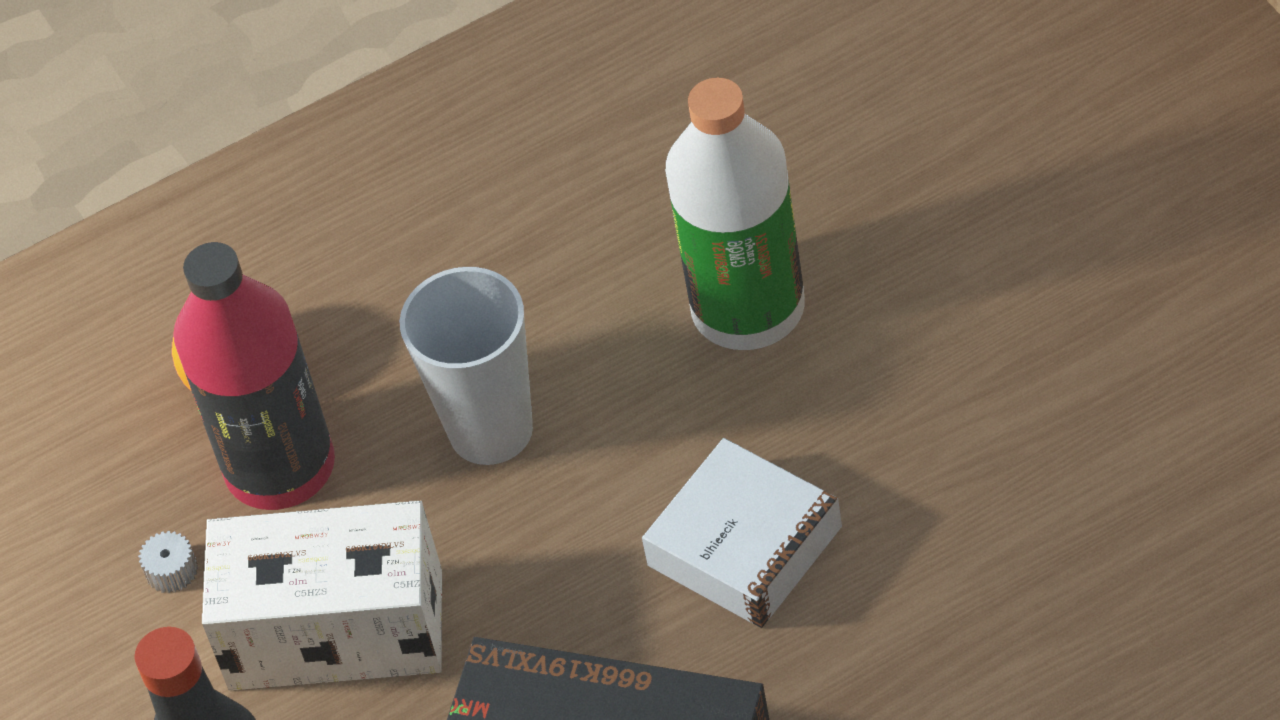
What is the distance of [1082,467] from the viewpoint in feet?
7.059

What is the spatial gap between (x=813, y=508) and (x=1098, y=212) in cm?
27.8

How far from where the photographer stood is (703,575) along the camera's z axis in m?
2.109

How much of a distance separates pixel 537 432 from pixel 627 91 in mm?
256

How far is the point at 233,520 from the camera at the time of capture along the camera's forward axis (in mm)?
2110

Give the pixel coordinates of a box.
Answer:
(742, 532)

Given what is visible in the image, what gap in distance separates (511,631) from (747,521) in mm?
146

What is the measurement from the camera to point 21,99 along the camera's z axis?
127.16 inches

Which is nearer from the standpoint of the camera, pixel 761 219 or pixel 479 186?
pixel 761 219

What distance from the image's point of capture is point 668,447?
219.3 centimetres

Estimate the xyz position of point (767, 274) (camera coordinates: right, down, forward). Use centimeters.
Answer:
(7.2, -4.9, 217.5)

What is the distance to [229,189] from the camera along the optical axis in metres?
2.343

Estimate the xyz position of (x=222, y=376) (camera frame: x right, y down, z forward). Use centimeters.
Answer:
(-22.8, 0.9, 209.3)

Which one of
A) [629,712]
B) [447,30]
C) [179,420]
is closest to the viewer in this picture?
[629,712]

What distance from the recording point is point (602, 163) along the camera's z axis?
2.321 m

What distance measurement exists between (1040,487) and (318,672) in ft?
1.366

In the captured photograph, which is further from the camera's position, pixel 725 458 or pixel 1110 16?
pixel 1110 16

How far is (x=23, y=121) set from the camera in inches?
126.58
